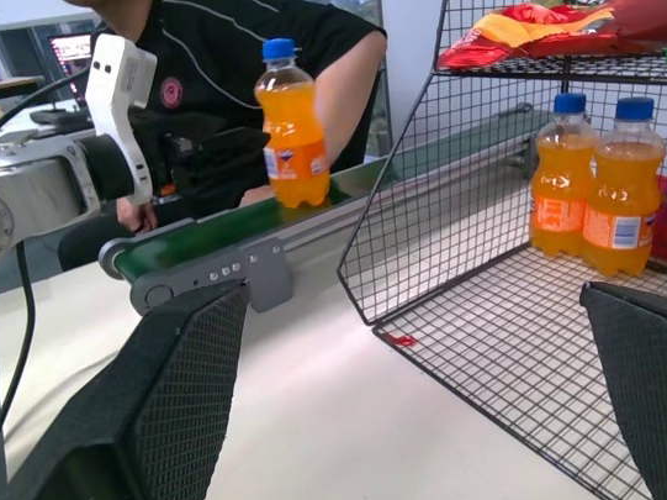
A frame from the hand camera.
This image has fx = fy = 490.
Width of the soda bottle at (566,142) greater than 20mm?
yes
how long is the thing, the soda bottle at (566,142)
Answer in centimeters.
15.5cm
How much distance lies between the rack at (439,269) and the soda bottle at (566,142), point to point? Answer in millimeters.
171mm
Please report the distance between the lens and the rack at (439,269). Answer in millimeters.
505mm
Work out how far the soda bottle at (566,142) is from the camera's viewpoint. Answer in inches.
17.9in
